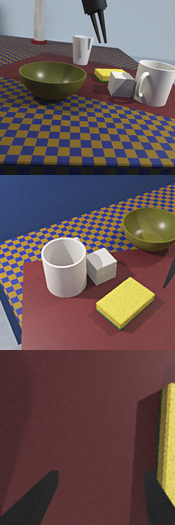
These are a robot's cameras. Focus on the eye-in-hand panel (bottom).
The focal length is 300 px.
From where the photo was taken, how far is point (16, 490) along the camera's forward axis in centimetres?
24.5

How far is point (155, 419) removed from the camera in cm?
25.0

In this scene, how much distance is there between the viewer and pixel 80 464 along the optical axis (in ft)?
0.811

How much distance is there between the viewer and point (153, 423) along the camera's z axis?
0.250 metres

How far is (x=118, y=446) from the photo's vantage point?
24.8 centimetres

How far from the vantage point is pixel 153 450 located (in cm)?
24.9

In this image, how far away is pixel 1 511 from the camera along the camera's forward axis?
0.804ft
